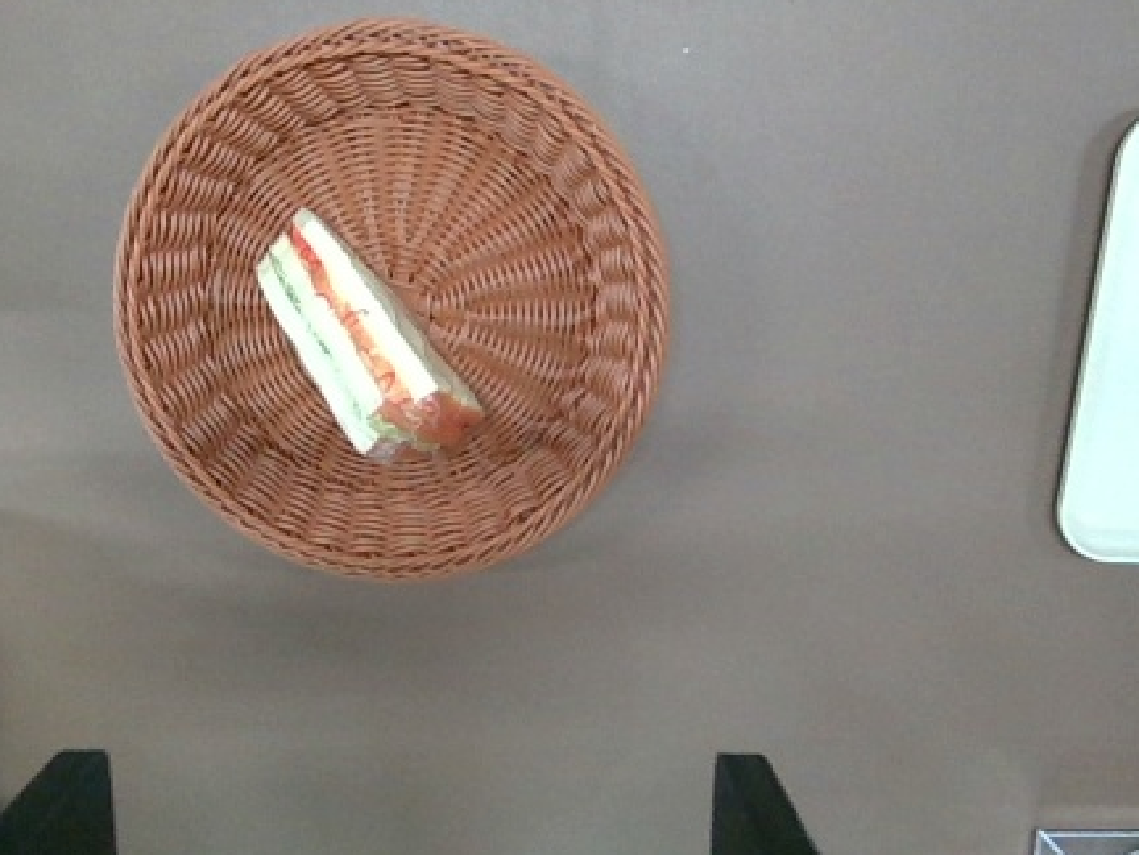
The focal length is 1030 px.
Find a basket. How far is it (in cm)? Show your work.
Position in the image: (544, 138)
Endpoints: (391, 22), (391, 579)
Apparent size = 579 - 22 = 557 px
Real size ≈ 29.2 cm
Distance = focal length × real size / apparent size = 1030 × 29.2 / 557 = 54.0 cm
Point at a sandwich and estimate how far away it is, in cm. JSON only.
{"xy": [367, 339], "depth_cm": 50.0}
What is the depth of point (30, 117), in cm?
56.9
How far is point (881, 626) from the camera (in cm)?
63.0
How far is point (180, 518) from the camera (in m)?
0.620
